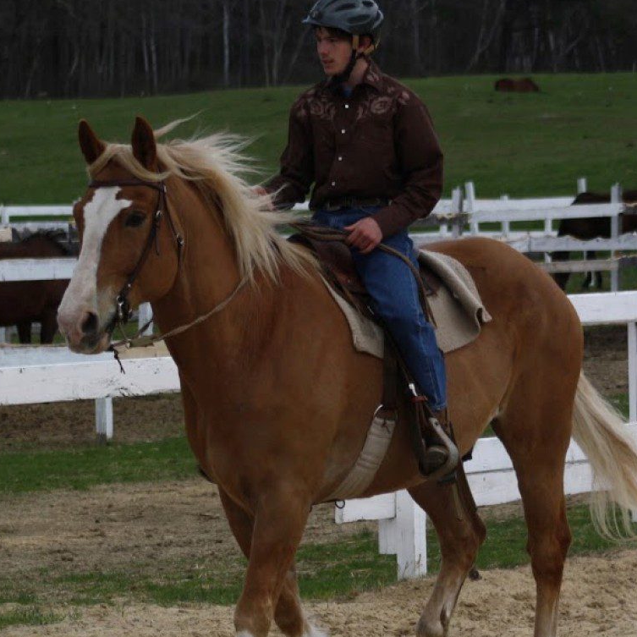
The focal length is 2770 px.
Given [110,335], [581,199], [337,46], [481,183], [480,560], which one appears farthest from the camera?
[481,183]

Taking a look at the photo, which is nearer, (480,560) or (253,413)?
(253,413)

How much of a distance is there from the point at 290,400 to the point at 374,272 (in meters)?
1.02

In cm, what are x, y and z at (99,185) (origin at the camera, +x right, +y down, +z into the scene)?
(-72, -44, 910)

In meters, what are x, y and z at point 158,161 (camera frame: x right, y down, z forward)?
(-0.54, -0.53, 9.44)

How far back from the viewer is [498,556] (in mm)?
16254

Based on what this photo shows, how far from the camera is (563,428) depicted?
11.9m

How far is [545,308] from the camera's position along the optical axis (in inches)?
468

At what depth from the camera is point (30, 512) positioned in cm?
1891

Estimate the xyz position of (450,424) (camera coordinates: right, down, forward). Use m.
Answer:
(0.52, 0.41, 10.82)

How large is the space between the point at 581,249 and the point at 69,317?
3345 centimetres

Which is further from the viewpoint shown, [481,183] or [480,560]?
[481,183]

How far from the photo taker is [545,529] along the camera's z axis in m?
11.6

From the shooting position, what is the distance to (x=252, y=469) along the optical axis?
9.40m

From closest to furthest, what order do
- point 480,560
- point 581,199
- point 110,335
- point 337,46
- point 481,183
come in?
point 110,335
point 337,46
point 480,560
point 581,199
point 481,183

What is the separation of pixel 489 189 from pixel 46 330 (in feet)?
146

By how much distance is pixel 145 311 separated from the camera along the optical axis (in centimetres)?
3263

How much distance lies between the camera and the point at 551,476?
11761 mm

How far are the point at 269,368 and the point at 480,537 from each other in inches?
101

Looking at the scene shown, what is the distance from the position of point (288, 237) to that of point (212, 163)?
1090 mm

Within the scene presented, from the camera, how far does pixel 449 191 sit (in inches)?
2972

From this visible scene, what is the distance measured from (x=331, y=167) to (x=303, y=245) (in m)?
0.39
